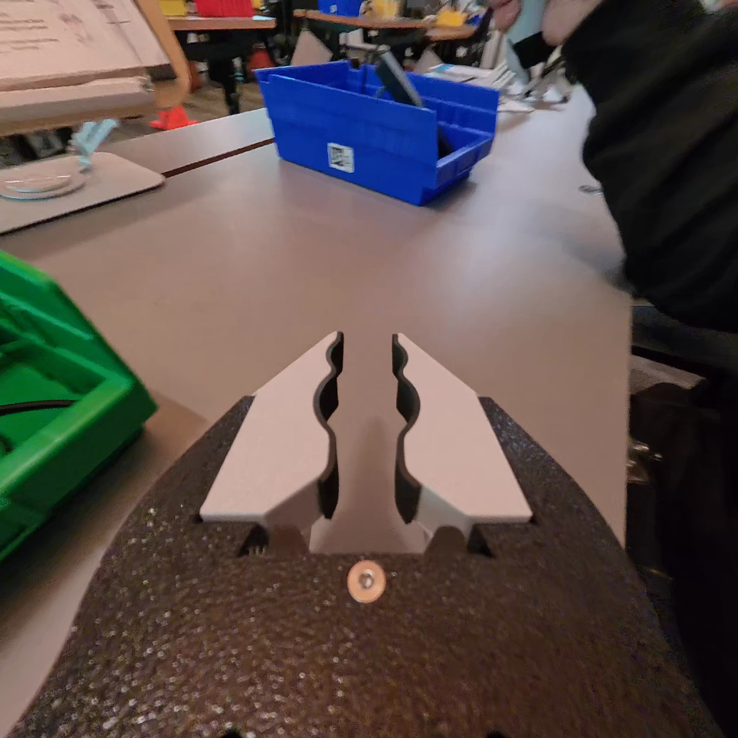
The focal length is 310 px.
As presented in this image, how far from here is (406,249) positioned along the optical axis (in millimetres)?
348

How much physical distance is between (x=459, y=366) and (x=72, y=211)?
45.7 centimetres

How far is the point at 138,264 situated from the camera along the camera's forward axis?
0.298m

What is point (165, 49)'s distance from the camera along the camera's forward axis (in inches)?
13.44

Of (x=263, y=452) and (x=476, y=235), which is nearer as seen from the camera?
(x=263, y=452)

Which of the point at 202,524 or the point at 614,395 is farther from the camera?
the point at 614,395

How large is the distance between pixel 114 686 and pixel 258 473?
0.120ft

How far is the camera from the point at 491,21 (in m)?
3.743

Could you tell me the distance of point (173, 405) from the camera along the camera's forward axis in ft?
0.668

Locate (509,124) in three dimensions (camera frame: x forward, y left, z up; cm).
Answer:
(76.7, -34.8, 60.5)

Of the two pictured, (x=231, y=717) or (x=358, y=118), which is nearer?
(x=231, y=717)

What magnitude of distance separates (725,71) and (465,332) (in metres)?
0.246

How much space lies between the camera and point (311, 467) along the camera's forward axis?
2.87 inches

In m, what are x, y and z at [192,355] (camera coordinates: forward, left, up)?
(0.231, 0.132, 0.010)

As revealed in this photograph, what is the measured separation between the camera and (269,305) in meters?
0.272

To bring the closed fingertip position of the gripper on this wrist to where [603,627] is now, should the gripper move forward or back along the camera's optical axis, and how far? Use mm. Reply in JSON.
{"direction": "back", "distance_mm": 104}

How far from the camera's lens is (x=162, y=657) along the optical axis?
42 millimetres

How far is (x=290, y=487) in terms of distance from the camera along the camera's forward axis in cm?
6.9

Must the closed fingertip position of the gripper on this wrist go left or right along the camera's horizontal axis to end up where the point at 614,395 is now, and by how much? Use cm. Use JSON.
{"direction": "right", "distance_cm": 18.4}

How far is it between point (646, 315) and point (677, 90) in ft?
0.676

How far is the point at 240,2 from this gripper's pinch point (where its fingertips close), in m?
2.446

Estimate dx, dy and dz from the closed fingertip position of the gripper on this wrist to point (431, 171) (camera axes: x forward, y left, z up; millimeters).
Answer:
(222, -75, 225)

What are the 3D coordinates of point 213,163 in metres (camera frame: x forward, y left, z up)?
(0.479, 0.241, 0.318)

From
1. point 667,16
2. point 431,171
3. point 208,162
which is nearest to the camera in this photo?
point 667,16

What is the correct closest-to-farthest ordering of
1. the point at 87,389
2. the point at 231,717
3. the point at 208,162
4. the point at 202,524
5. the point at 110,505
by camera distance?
the point at 231,717
the point at 202,524
the point at 110,505
the point at 87,389
the point at 208,162

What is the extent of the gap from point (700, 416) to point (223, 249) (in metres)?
0.484

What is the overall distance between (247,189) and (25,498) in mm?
419
